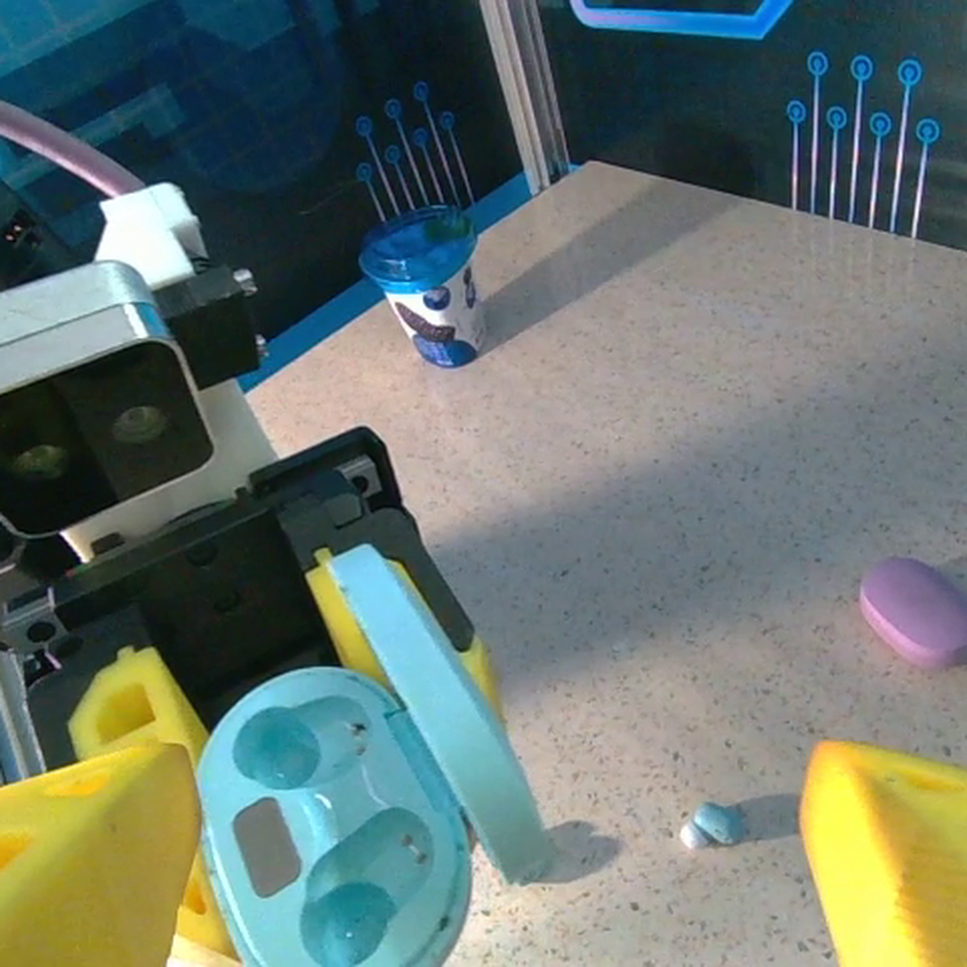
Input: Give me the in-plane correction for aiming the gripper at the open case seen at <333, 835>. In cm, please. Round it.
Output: 3 left, then 4 down
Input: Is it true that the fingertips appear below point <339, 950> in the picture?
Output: no
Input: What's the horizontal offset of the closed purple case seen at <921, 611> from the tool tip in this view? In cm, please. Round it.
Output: 21 right
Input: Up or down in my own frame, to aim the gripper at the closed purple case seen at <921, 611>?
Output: down
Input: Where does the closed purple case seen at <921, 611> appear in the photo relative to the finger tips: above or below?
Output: above
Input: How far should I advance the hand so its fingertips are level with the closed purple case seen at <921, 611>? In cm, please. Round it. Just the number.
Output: 25
